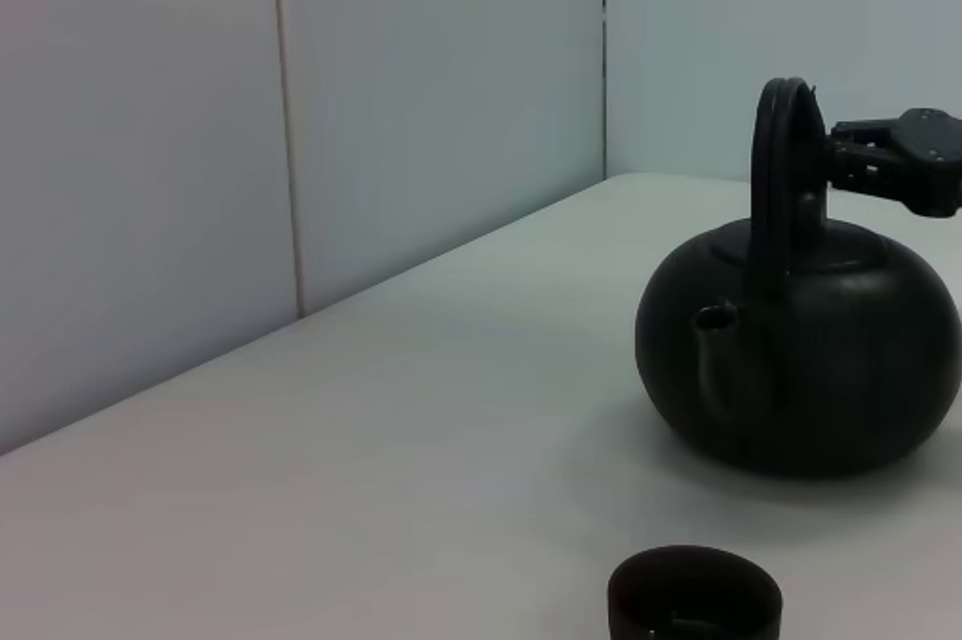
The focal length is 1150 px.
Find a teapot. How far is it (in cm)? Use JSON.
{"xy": [803, 344], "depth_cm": 42.3}
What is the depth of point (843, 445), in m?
0.426
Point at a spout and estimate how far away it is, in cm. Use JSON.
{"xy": [734, 365], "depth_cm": 42.6}
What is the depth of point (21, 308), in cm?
51.7
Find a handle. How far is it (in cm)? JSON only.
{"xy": [789, 131], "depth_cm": 44.5}
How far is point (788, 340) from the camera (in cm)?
42.4
